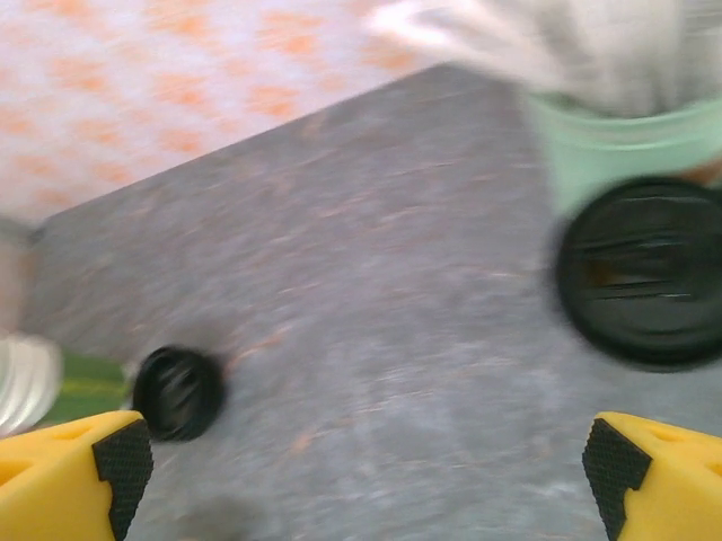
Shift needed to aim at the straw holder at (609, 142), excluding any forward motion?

Right 11cm, then up 4cm

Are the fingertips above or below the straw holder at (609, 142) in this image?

Below

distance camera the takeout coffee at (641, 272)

19cm

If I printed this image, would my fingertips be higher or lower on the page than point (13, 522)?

Higher

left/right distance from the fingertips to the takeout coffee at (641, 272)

Right 12cm

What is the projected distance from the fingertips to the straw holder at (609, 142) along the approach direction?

13cm

